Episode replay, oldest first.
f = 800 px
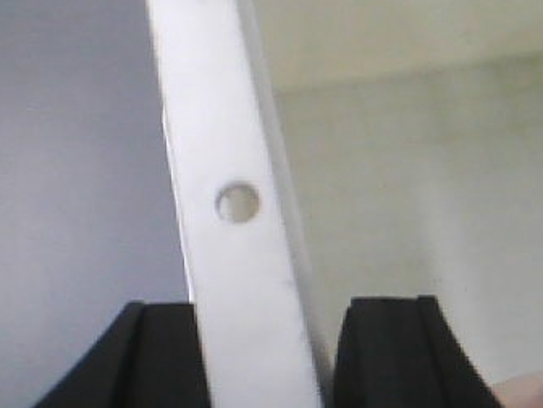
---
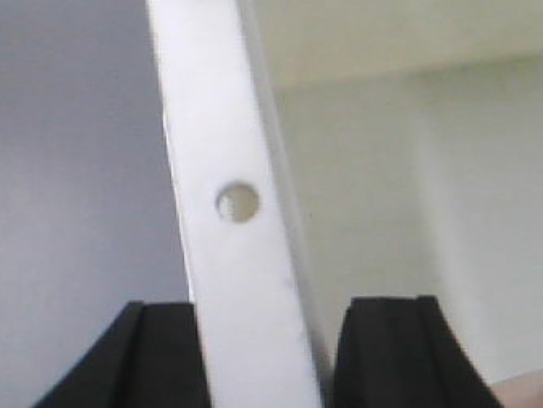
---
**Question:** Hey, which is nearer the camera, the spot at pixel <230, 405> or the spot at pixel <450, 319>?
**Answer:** Between the spot at pixel <450, 319> and the spot at pixel <230, 405>, the nearer to the camera turns out to be the spot at pixel <230, 405>.

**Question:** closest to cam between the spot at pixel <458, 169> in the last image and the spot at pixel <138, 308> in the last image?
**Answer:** Between the spot at pixel <138, 308> in the last image and the spot at pixel <458, 169> in the last image, the nearer to the camera turns out to be the spot at pixel <138, 308> in the last image.

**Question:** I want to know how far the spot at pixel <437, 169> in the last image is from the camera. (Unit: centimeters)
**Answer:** From where the picture was taken, the spot at pixel <437, 169> in the last image is about 34.5 cm away.

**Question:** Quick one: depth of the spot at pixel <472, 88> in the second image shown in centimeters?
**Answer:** The distance between the lens and the spot at pixel <472, 88> in the second image shown is 35.7 cm.

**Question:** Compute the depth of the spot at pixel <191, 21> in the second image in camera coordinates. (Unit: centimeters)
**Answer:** From the lens, the spot at pixel <191, 21> in the second image is about 11.2 cm away.

